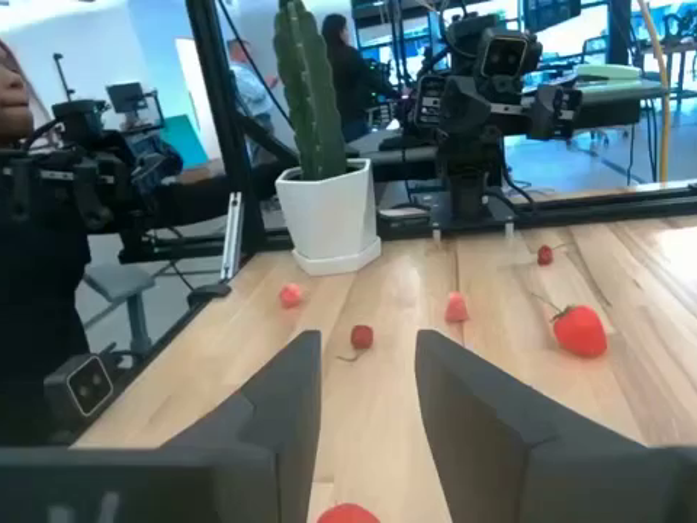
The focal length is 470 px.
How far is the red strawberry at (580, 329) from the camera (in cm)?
39.5
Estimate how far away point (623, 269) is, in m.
0.54
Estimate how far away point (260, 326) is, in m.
0.56
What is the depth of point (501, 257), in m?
0.63
